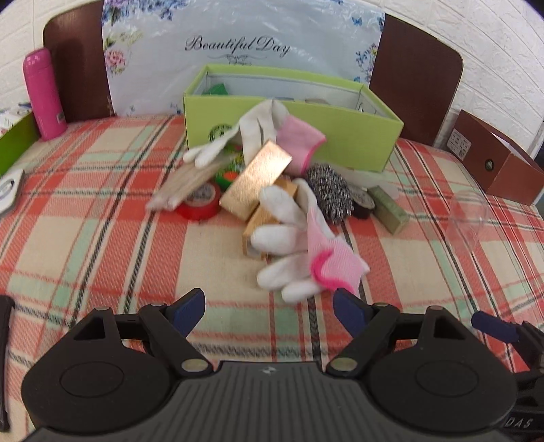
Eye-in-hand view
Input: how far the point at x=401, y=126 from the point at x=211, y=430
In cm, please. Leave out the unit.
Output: 35.2
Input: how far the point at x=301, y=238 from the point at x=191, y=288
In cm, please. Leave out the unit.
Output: 10.1
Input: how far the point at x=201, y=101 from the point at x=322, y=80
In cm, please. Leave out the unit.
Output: 23.4
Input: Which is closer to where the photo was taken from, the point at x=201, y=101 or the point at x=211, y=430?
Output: point at x=211, y=430
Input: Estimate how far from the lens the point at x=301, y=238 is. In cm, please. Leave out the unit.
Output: 20.7
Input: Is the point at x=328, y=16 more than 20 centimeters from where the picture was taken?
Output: yep
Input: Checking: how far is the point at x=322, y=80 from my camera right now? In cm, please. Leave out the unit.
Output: 37.0
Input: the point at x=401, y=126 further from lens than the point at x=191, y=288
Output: yep
